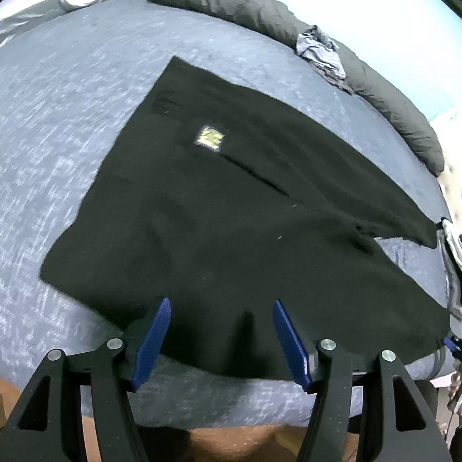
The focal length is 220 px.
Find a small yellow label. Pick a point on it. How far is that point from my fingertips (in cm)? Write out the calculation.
Where the fingertips would meet: at (218, 298), depth ≈ 13.1 cm
Small yellow label: at (209, 139), depth ≈ 22.2 cm
Ahead = object depth - fingertip depth = 22.2 - 13.1 = 9.1 cm
Right of the fingertips ≈ -1.0 cm
Down from the fingertips ≈ -14.8 cm
Distance = sqrt(ahead^2 + right^2 + down^2) = sqrt(9.1^2 + (-1.0)^2 + (-14.8)^2) = 17.4 cm
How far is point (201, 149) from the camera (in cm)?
21.5
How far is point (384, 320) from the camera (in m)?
0.250
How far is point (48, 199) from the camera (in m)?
0.146
